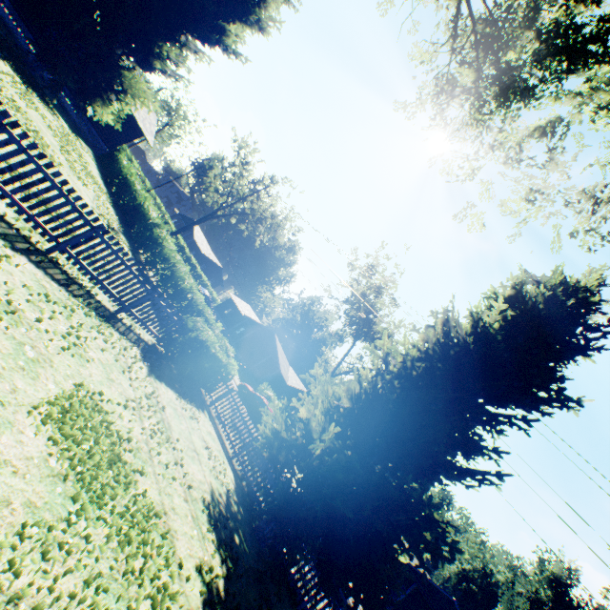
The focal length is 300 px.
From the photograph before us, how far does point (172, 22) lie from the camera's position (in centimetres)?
2003

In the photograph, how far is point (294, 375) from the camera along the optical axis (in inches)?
1923

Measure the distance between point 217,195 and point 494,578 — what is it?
68591 millimetres

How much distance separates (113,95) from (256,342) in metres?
34.9

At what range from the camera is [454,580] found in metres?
42.6

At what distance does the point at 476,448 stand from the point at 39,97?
26.9 meters

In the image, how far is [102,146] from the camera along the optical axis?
87.7ft

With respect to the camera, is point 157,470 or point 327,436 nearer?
point 157,470

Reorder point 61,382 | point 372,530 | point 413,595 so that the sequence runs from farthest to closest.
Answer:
point 413,595 → point 372,530 → point 61,382

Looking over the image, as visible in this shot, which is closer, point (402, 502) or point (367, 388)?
point (402, 502)

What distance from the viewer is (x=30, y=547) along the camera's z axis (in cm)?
304

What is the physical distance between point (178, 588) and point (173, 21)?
2972 centimetres

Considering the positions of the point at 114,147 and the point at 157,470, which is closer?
the point at 157,470

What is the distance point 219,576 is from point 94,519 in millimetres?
3432

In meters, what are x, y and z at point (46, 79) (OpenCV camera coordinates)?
(-20.64, -17.98, 24.33)

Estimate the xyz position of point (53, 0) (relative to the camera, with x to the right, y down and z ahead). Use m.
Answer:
(-16.73, -20.28, 20.31)

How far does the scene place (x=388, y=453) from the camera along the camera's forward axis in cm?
1055

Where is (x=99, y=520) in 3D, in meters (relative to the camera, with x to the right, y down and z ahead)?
(-2.69, 2.83, 4.00)

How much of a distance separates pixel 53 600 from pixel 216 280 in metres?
74.3

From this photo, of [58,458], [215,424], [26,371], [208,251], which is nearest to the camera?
[58,458]

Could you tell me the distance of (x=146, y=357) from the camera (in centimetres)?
911

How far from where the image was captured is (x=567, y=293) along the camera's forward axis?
12297 mm

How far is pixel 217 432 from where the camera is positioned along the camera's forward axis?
12.3 m
